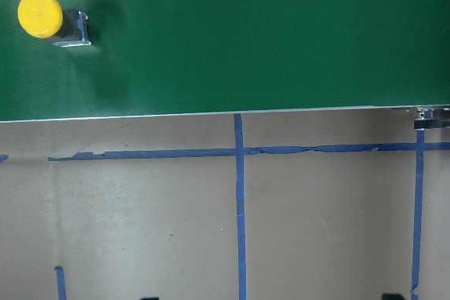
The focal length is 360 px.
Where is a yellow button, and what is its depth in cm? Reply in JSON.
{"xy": [39, 10], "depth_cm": 33.2}
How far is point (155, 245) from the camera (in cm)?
49.4
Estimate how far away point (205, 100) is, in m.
0.392
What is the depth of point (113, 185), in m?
0.482
